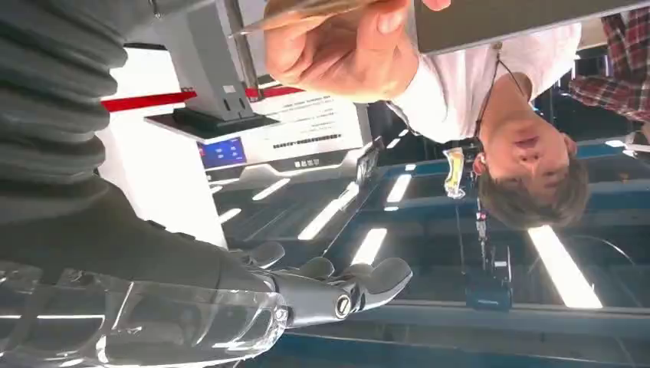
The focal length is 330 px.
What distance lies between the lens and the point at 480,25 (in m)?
0.199

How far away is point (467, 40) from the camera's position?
0.663 feet

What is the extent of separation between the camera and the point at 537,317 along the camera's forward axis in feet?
6.645

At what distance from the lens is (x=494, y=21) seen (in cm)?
19.5

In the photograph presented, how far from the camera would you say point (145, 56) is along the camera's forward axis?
350.6 centimetres

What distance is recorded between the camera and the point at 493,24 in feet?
0.640

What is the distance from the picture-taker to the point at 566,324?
1973mm

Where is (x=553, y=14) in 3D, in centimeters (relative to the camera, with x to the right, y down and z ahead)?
(12.3, -9.3, 17.8)

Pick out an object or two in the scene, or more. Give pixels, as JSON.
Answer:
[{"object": "card", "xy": [306, 12]}]

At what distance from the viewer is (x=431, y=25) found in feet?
0.717
